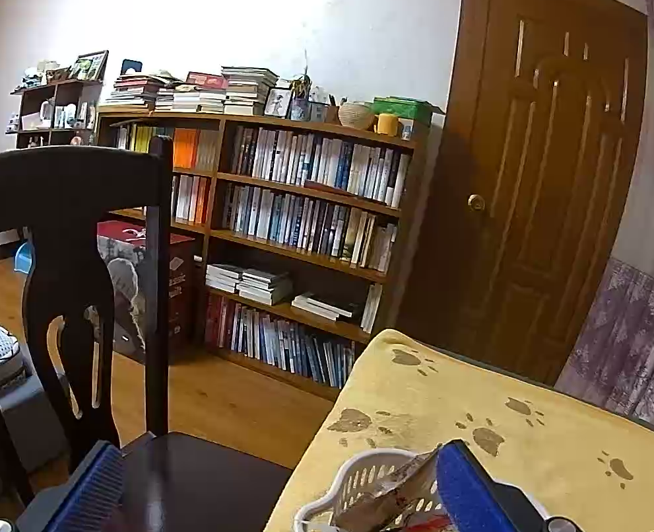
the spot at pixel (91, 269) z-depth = 0.5 m
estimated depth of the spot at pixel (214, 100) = 1.6 m
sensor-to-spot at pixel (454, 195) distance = 1.6 m
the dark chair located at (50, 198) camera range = 0.4 m
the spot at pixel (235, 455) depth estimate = 0.7 m
